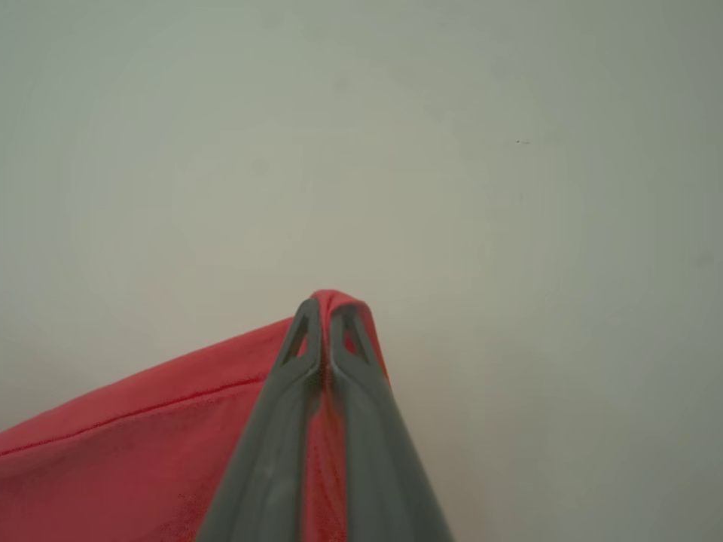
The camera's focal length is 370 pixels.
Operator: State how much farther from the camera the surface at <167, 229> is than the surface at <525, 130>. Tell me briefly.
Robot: Roughly 11 centimeters.
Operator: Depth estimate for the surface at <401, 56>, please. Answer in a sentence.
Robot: It's roughly 24 centimeters from the lens.
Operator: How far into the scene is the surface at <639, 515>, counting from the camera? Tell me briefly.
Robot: Close to 22 centimeters.
